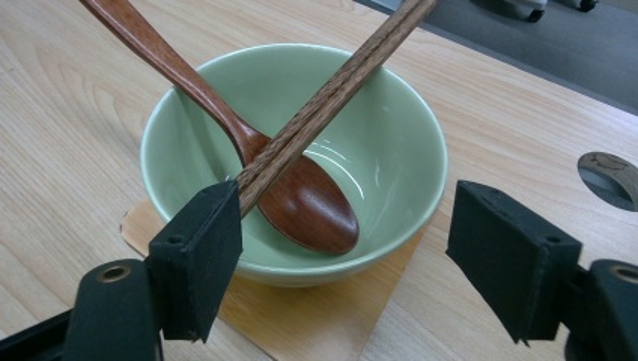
(1) the brown wooden spoon at (301, 196) vs the spot at pixel (306, 95), which is further away
Solution: spot at pixel (306, 95)
(2) In this photo, does the small wooden coaster at (301, 319) lie less than 9 inches from the point the shot was taken from? Write 1 for yes and 0 for no.
Solution: 1
(3) Can you tell how far the spot at pixel (62, 307) is from the camera, in inches? Number only.
Solution: 6.0
(4) Find the distance between the pale green bowl at (376, 151) and the camera. I need it in inches. Number only.
Solution: 6.8
(5) Which one is closer up, the spot at pixel (623, 161) or the spot at pixel (187, 181)?
Solution: spot at pixel (187, 181)
